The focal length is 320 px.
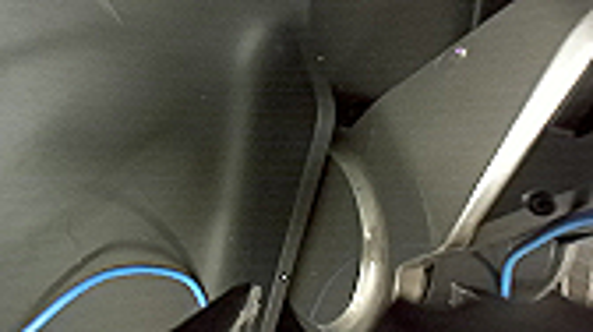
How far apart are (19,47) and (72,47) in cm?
1.9

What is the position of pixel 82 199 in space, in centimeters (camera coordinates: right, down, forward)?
(-10.3, 1.2, 15.5)

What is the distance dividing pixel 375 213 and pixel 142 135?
12.1 centimetres

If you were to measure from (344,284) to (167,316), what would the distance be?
11.5 centimetres

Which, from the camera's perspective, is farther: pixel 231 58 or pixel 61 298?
pixel 231 58

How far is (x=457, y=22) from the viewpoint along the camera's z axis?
0.913 feet

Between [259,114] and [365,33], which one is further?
[365,33]

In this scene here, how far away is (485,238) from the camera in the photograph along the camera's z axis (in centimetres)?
13.1

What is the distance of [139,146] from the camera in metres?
0.160

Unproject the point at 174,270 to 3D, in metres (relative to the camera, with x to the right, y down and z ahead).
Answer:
(-0.069, 0.056, 0.186)

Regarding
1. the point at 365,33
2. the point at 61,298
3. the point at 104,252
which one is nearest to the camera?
the point at 61,298

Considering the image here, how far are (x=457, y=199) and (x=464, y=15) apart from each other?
23.4 centimetres

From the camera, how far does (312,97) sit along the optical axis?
0.154m

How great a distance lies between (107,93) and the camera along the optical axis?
0.485ft

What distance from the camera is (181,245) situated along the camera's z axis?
0.606 feet

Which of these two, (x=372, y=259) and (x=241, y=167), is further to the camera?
(x=241, y=167)

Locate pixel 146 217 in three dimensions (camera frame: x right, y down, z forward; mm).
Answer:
(-79, 23, 171)

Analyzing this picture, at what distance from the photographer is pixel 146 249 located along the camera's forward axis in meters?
0.176

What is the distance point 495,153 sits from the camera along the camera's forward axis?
0.391 ft

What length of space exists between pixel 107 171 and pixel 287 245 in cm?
9.9

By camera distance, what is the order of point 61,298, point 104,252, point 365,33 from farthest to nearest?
point 365,33, point 104,252, point 61,298

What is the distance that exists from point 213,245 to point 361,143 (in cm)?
10.7

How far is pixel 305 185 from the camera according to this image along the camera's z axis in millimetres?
161
